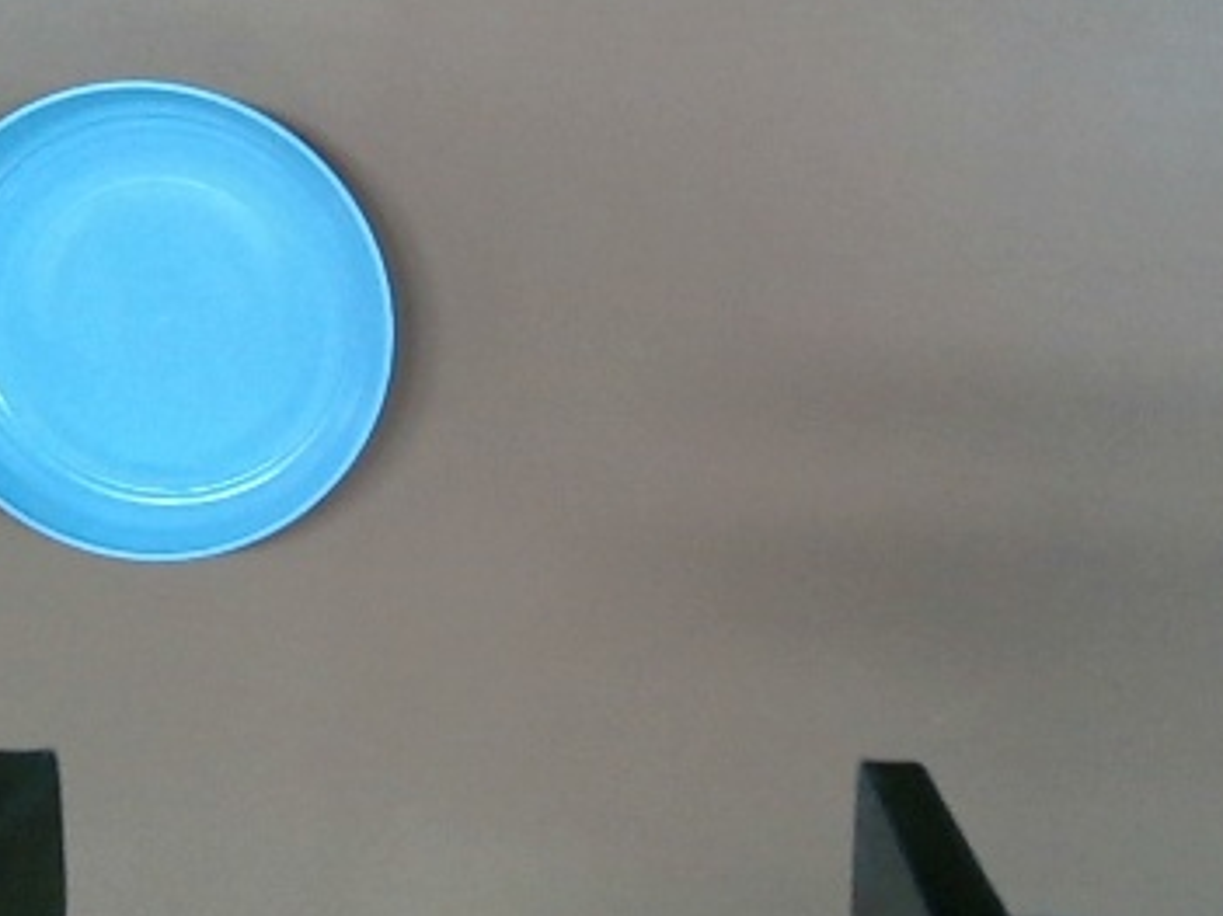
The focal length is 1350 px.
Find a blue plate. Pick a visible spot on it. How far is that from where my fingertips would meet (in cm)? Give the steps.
Where the fingertips would meet: pixel (470, 785), depth ≈ 16.4 cm
Blue plate: pixel (144, 287), depth ≈ 56.3 cm
Forward = object depth - fingertip depth = 56.3 - 16.4 = 39.9 cm
Right of the fingertips ≈ -16.2 cm
Down from the fingertips ≈ -6.3 cm
Straight-line distance = √(forward² + right² + down²) = √(39.9² + (-16.2)² + (-6.3)²) = 43.5 cm
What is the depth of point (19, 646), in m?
0.59
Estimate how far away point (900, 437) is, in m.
0.59
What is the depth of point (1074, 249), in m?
0.58
